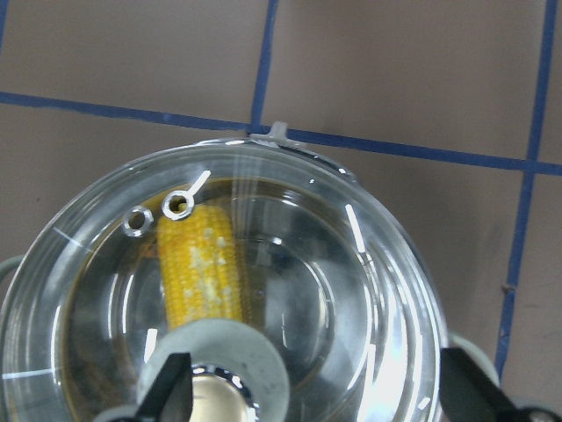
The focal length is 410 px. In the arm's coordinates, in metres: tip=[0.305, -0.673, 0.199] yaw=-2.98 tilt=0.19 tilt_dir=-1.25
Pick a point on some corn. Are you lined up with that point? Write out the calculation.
Corn: pixel (196, 245)
Spot straight below the gripper: (305, 299)
Error right in the image ≈ -0.071 m
Error up in the image ≈ 0.044 m
Image right, in the arm's axes = (cos(yaw), sin(yaw)) = (cos(-2.98), sin(-2.98)) = (-0.987, -0.161)
Image up, in the arm's axes = (-sin(yaw), cos(yaw)) = (0.161, -0.987)
Move = error right × image right + error up × image up = -0.071 × (-0.987, -0.161) + 0.044 × (0.161, -0.987) = (0.077, -0.032) m
Target = tip + move = (0.305, -0.673) + (0.077, -0.032) = (0.382, -0.705) m
Length of the move = √(0.077² + (-0.032)²) = 0.083 m
Lined up (within 0.02 m)? 0.083 ≥ 0.02, so no
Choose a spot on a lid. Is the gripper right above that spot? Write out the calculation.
Lid: pixel (255, 232)
Spot straight below the gripper: (305, 299)
Error right in the image ≈ -0.038 m
Error up in the image ≈ 0.053 m
Image right, in the arm's axes = (cos(yaw), sin(yaw)) = (cos(-2.98), sin(-2.98)) = (-0.987, -0.161)
Image up, in the arm's axes = (-sin(yaw), cos(yaw)) = (0.161, -0.987)
Move = error right × image right + error up × image up = -0.038 × (-0.987, -0.161) + 0.053 × (0.161, -0.987) = (0.046, -0.046) m
Target = tip + move = (0.305, -0.673) + (0.046, -0.046) = (0.351, -0.719) m
Length of the move = √(0.046² + (-0.046)²) = 0.065 m
Lined up (within 0.02 m)? 0.065 ≥ 0.02, so no
